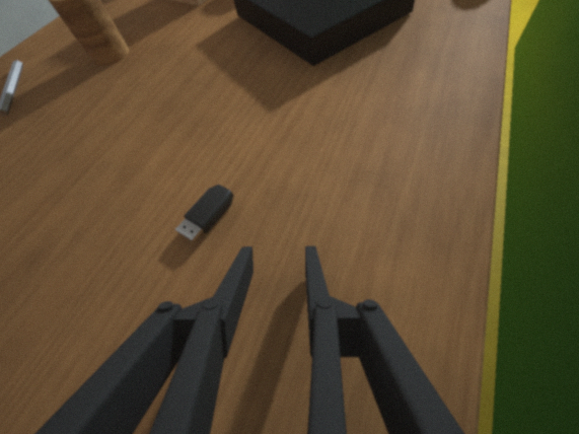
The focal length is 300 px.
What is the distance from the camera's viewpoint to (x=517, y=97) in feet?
3.385

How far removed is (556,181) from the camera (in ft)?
2.081

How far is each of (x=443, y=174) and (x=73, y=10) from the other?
0.331 meters

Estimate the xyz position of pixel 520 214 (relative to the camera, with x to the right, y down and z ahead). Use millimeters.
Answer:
(604, -7, 763)

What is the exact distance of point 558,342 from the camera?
1.630 feet

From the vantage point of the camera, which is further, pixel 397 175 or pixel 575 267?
pixel 575 267

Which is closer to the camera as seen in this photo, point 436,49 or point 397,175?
point 397,175

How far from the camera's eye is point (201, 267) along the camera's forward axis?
0.574 ft

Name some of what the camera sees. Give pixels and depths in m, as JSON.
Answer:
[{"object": "box", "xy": [323, 5], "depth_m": 0.258}, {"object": "cylinder", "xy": [88, 21], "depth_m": 0.269}, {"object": "plug", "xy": [206, 212], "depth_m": 0.181}]

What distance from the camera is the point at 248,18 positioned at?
0.994ft

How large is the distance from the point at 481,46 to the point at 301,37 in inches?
6.02

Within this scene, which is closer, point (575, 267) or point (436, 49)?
point (436, 49)

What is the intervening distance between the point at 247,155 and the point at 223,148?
2.1 centimetres

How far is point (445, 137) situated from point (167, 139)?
0.205m

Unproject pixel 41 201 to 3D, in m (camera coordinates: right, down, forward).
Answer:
(-0.176, -0.011, 0.218)

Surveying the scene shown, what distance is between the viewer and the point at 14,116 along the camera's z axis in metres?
0.276

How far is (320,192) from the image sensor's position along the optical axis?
19.1 centimetres

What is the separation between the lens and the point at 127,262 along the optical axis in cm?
18.3
